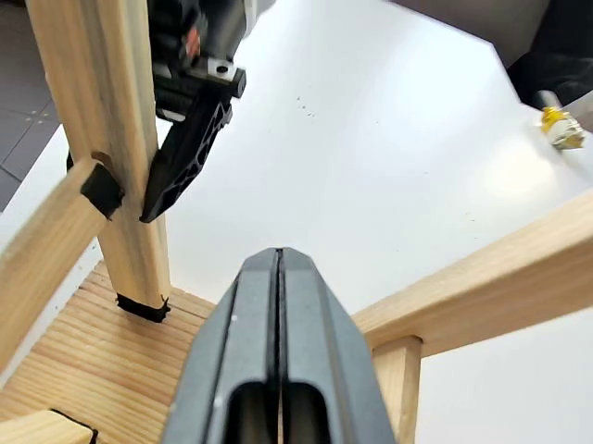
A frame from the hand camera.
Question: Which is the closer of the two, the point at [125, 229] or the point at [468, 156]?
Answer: The point at [125, 229]

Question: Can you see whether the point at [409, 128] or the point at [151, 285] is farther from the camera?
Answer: The point at [409, 128]

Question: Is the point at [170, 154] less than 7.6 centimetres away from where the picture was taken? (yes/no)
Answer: No

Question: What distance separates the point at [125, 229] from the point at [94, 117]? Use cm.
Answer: About 6.9 centimetres

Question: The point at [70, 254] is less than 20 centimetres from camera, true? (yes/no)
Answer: Yes

